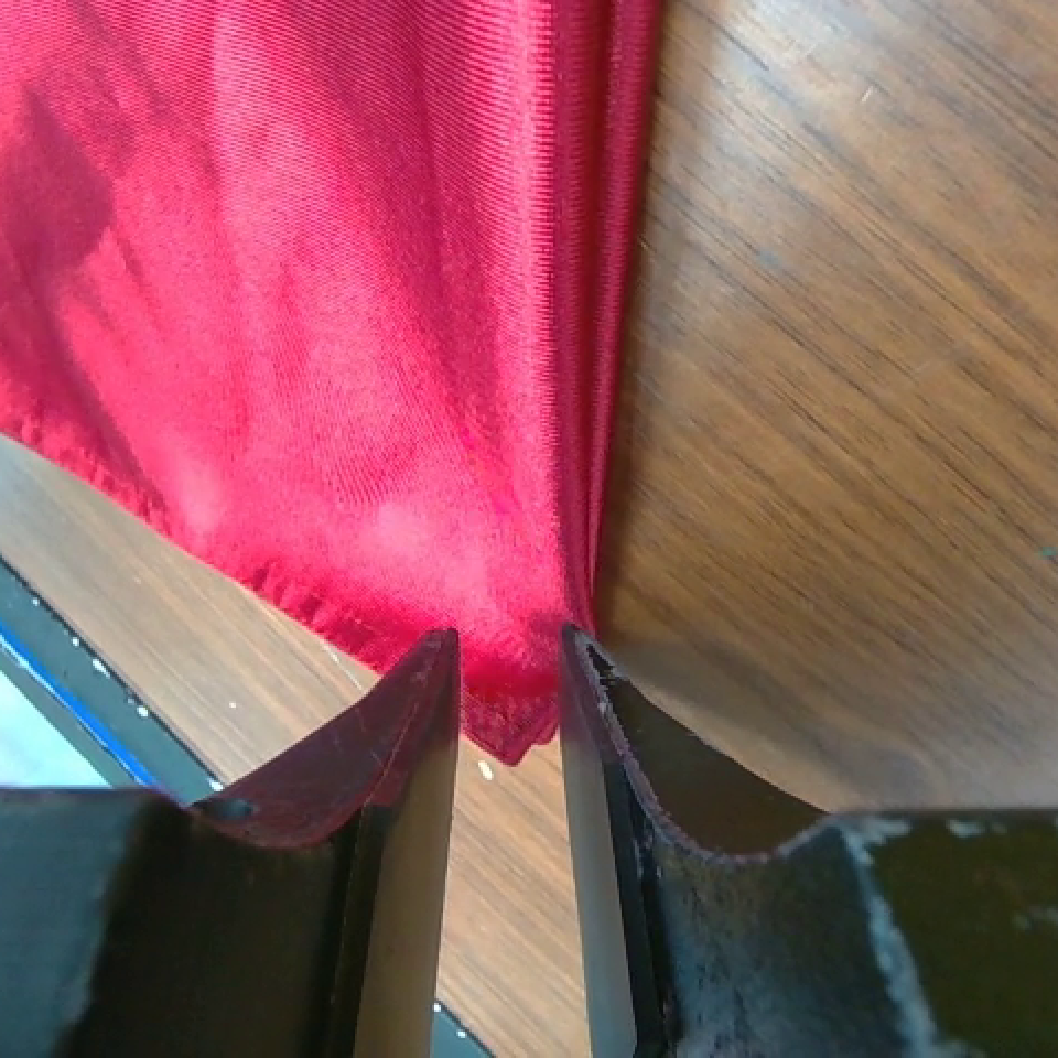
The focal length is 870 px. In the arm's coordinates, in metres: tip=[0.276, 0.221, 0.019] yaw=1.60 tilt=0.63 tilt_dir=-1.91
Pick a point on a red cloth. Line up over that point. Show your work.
Red cloth: pixel (278, 263)
Spot straight below the gripper: (521, 630)
Gap right in the image ≈ -0.047 m
Gap up in the image ≈ 0.056 m
Image right, in the arm's axes = (cos(yaw), sin(yaw)) = (cos(1.60), sin(1.60)) = (-0.029, 1.000)
Image up, in the arm's axes = (-sin(yaw), cos(yaw)) = (-1.000, -0.029)
Move = gap right · image right + gap up · image up = -0.047 · (-0.029, 1.000) + 0.056 · (-1.000, -0.029) = (-0.055, -0.049) m
New position = tip + move = (0.276, 0.221) + (-0.055, -0.049) = (0.221, 0.172) m
Length of the move = √((-0.055)² + (-0.049)²) = 0.074 m
Lined up to begin with (within 0.02 m)? 0.074 ≥ 0.02, so no
